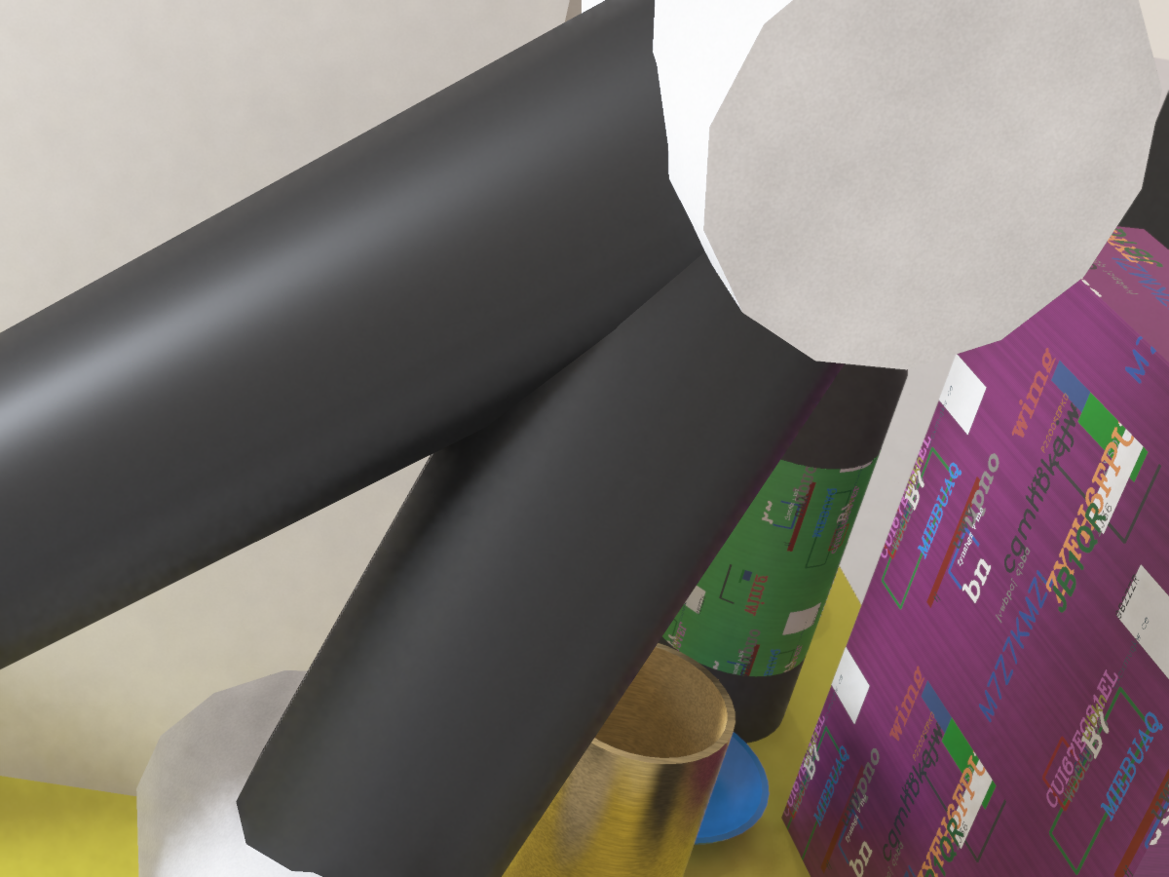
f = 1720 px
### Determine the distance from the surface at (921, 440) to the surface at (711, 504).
2628 millimeters

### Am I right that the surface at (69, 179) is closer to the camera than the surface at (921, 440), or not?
yes

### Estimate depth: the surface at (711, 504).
403 millimeters

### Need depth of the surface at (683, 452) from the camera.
390 millimeters

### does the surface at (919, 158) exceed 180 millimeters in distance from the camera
yes

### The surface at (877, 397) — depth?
696 millimeters

